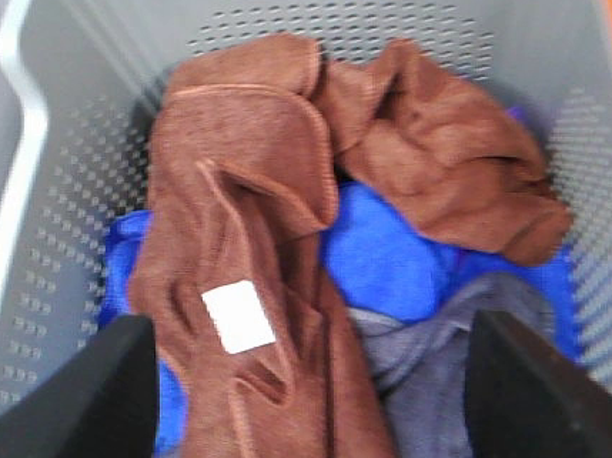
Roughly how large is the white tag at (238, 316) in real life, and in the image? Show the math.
Real size ≈ 2.8 cm
Edge pixels: (225, 285), (252, 348)
Size in the image = √((252 − 225)² + (348 − 285)²) = 69 px
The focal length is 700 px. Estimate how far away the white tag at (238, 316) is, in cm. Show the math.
Distance = focal length × real size ÷ size in the image = 700 × 2.8 ÷ 69 = 28.4 cm
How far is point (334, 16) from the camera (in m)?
0.379
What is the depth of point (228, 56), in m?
0.391
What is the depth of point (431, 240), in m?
0.374
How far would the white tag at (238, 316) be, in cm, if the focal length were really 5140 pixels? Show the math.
Distance = focal length × real size ÷ size in the image = 5140 × 2.8 ÷ 69 = 208.6 cm
